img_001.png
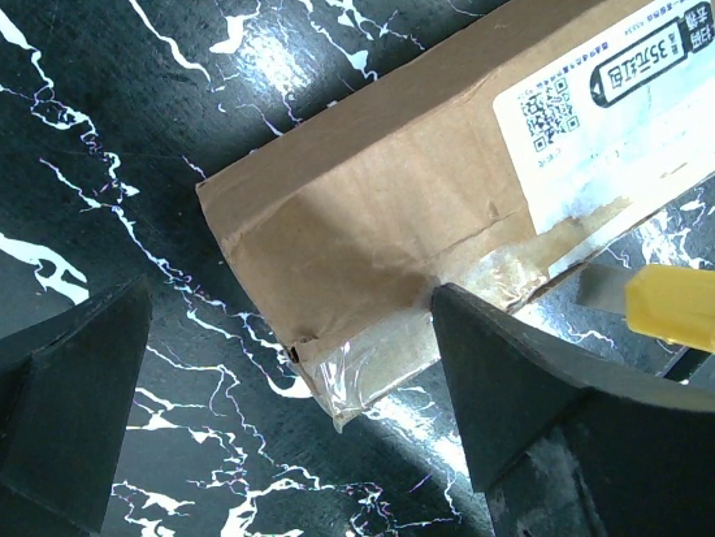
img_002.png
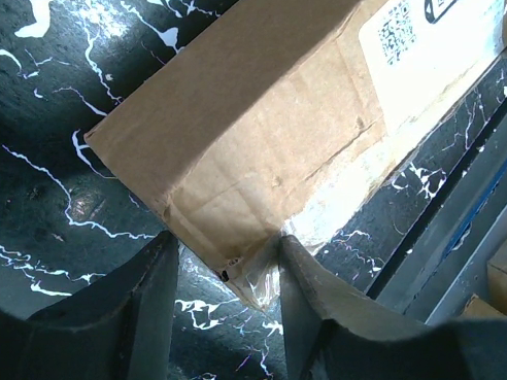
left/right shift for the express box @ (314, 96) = Right 2.7 cm
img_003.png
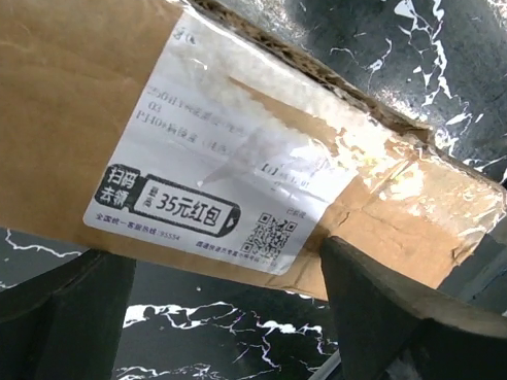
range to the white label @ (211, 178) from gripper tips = 4.2 cm
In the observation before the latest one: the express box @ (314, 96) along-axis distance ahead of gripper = 2.1 cm
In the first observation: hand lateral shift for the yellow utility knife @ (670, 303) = Right 9.8 cm
